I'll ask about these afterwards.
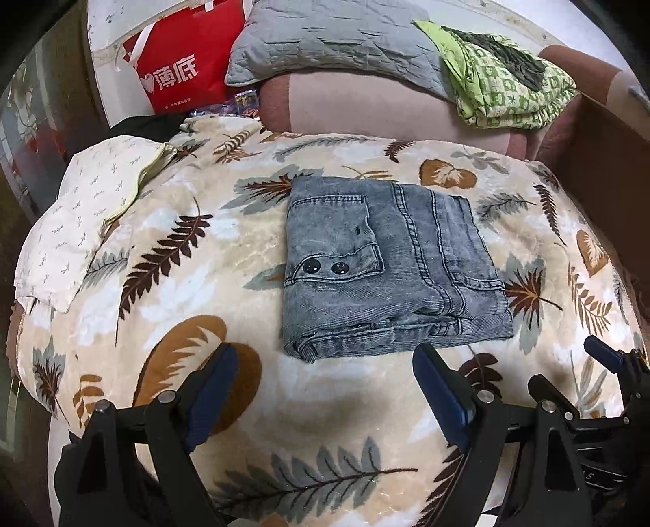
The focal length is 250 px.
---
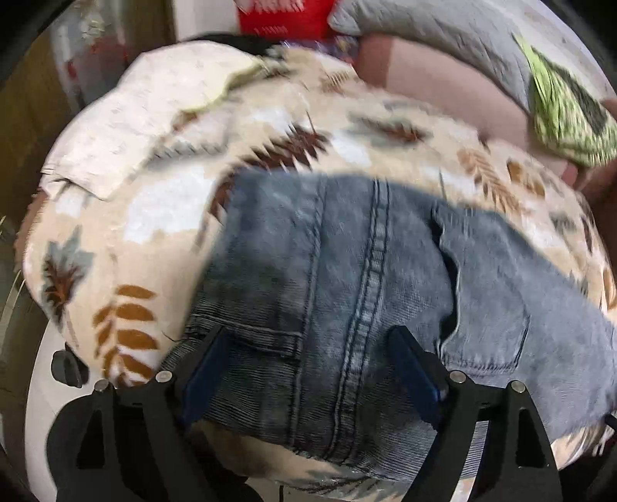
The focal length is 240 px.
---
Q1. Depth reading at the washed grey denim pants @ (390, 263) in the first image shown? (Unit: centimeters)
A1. 20.7 cm

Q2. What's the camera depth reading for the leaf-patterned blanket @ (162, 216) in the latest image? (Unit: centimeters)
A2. 17.2 cm

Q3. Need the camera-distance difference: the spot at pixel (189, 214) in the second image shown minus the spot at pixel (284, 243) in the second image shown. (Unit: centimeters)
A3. 3.9 cm

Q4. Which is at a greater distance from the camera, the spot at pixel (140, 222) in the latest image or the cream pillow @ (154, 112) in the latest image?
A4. The cream pillow @ (154, 112) in the latest image

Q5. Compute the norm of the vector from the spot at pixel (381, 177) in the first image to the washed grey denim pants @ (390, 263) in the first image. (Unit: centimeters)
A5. 24.1 cm

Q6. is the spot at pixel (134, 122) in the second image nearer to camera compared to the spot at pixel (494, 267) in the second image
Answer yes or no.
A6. No

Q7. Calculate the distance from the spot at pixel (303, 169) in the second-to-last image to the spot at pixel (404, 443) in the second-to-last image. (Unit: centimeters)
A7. 41.1 cm

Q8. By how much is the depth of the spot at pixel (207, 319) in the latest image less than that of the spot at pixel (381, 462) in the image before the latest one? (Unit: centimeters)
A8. 2.6 cm

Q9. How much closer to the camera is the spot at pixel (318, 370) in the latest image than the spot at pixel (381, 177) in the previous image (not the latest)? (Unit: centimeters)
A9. 28.3 cm

